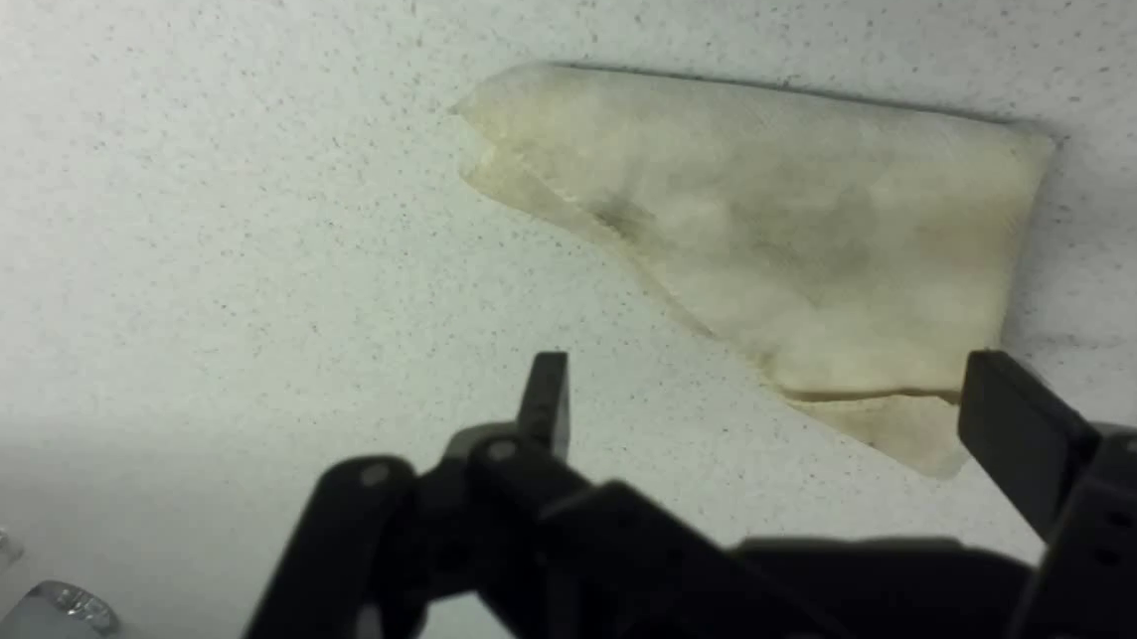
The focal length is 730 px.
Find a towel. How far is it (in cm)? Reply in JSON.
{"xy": [796, 222], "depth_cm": 28.6}
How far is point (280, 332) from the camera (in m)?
0.387
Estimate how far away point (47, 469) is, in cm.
51.3
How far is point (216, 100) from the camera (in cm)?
30.9
